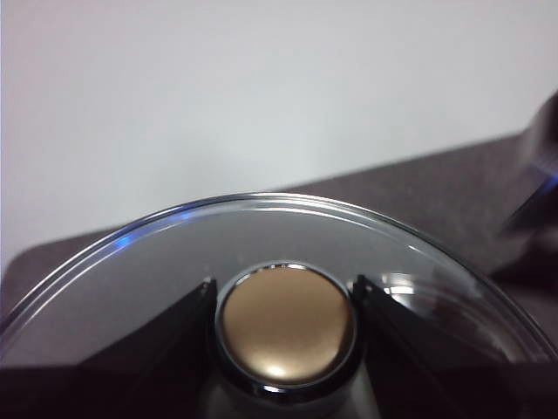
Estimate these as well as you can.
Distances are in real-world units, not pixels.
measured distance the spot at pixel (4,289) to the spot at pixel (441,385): 892 millimeters
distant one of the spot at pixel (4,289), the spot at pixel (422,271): the spot at pixel (4,289)
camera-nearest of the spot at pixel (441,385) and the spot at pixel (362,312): the spot at pixel (441,385)
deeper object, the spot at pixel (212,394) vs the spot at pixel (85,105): the spot at pixel (85,105)
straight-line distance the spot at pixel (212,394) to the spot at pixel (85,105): 697 millimeters
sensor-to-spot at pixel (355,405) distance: 121 millimeters
